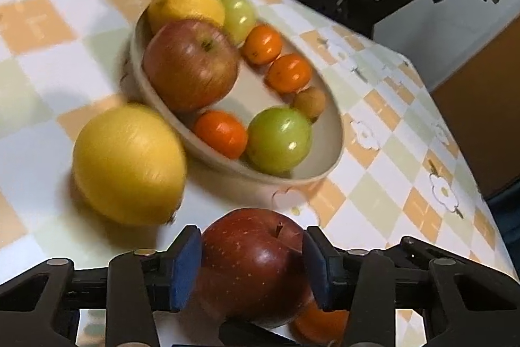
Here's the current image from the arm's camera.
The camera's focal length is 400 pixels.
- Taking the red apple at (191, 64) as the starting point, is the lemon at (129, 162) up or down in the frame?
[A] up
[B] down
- [B]
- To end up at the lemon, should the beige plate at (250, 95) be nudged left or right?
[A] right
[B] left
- [B]
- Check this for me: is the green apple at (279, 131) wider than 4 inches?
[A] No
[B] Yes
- [A]
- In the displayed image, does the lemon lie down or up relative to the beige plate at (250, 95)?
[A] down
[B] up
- [A]
